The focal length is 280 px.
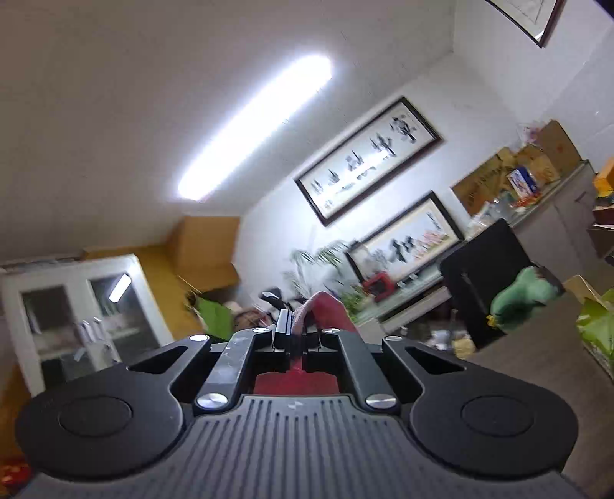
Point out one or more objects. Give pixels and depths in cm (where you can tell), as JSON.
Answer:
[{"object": "green bag", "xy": [599, 326]}, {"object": "green cushion", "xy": [526, 294], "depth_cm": 89.4}, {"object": "towel", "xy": [326, 307]}, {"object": "dark wooden table", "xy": [537, 346]}]

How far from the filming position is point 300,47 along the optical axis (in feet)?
3.850

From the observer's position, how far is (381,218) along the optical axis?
2144 mm

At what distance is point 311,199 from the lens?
238.7 centimetres

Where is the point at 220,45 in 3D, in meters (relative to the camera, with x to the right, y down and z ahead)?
(-0.328, -0.863, 0.946)

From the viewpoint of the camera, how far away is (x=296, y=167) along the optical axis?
240.4 centimetres

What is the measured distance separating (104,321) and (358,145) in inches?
83.79

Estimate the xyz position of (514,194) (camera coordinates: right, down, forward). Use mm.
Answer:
(1537, -401, 1576)

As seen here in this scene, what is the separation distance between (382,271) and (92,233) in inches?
79.51

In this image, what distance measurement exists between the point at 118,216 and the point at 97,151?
0.598m

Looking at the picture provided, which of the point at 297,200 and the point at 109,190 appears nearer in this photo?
the point at 109,190

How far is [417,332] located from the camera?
1.571m

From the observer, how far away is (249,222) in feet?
8.843

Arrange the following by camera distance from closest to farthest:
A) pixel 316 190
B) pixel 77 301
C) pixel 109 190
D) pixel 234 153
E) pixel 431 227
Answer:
pixel 77 301
pixel 109 190
pixel 234 153
pixel 431 227
pixel 316 190

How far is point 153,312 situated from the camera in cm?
135.7

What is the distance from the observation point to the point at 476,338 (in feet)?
3.695

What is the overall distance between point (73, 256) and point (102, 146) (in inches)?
39.49

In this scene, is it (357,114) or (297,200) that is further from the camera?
(297,200)
